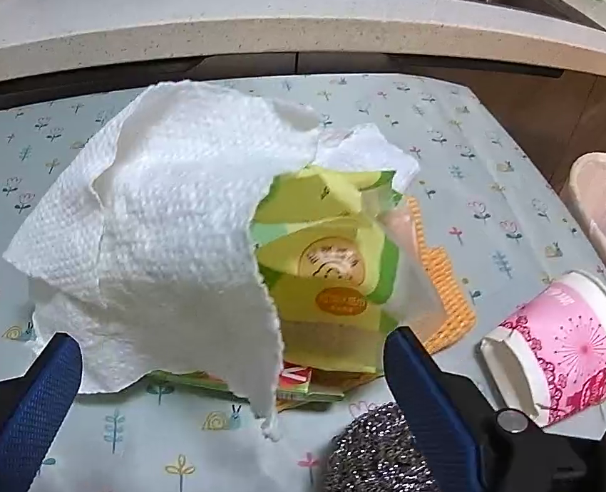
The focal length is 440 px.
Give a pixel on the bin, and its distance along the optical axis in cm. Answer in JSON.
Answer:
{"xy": [583, 176], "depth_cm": 45.9}

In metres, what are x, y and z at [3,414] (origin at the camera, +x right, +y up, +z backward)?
(-0.058, -0.036, -0.068)

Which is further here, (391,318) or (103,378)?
(103,378)

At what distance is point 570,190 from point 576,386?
273 millimetres

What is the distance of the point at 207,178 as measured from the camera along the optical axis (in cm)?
13.9

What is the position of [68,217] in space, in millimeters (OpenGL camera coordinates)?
(-96, 11, -163)

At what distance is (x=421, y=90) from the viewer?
45.8 cm

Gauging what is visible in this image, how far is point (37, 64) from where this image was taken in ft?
1.213

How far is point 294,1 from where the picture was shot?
0.440m

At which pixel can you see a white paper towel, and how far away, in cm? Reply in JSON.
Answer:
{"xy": [171, 221], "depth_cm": 13.6}

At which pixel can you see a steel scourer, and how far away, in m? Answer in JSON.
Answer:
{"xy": [384, 475], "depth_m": 0.164}

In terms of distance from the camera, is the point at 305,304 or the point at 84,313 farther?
the point at 84,313

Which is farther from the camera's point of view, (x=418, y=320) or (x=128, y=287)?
(x=418, y=320)

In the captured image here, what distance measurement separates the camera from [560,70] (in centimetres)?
52.7

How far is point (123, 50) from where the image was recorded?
389mm

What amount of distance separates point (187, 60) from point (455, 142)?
285mm

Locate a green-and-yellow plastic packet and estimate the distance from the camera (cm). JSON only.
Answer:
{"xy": [328, 263], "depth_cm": 14.0}

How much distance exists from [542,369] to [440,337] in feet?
0.213

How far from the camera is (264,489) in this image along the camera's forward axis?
19.1 cm

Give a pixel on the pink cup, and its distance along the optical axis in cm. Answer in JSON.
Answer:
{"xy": [562, 342], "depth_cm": 22.1}

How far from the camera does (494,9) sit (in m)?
0.525

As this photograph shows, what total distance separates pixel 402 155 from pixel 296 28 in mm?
222
